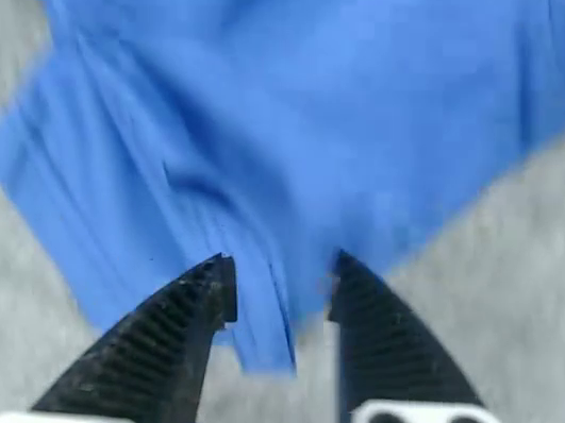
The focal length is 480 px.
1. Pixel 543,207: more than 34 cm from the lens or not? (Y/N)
N.
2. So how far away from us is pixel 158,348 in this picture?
About 9.4 cm.
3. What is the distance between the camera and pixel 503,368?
About 21.0 cm.
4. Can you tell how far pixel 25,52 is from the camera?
About 14.6 cm.
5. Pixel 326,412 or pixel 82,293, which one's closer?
Pixel 82,293.
